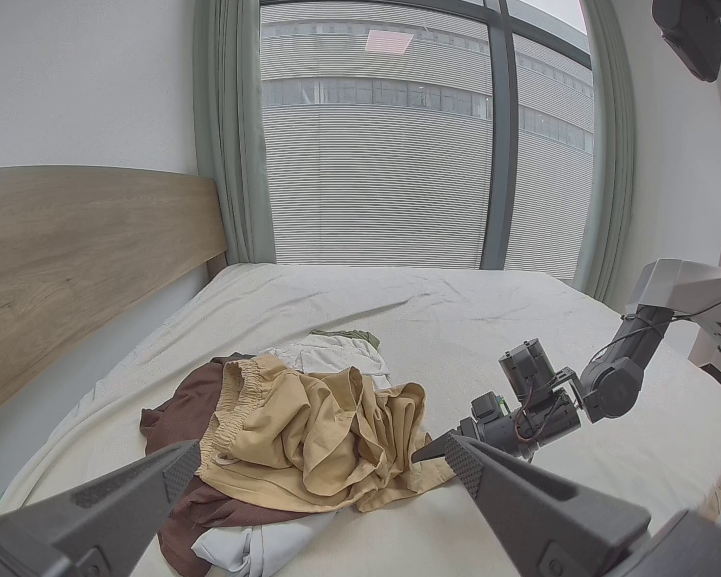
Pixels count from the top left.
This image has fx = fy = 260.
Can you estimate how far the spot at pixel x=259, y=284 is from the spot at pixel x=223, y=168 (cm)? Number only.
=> 66.5
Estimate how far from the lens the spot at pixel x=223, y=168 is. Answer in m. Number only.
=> 1.156
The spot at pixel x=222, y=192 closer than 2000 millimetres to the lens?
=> Yes
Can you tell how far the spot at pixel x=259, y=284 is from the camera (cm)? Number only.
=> 102.6
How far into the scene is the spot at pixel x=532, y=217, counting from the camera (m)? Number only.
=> 1.554
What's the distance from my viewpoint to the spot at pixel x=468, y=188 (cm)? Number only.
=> 155.4
